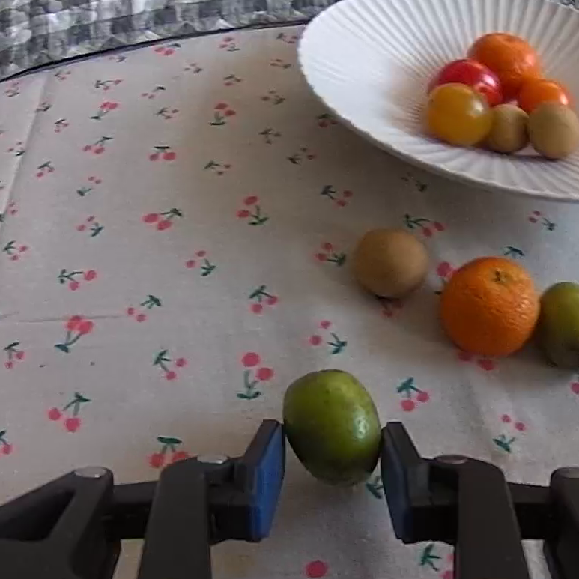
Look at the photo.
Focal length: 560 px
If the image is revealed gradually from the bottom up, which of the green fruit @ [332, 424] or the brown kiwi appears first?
The green fruit
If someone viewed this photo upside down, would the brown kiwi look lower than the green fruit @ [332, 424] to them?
Yes
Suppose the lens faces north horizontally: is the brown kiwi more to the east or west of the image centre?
East
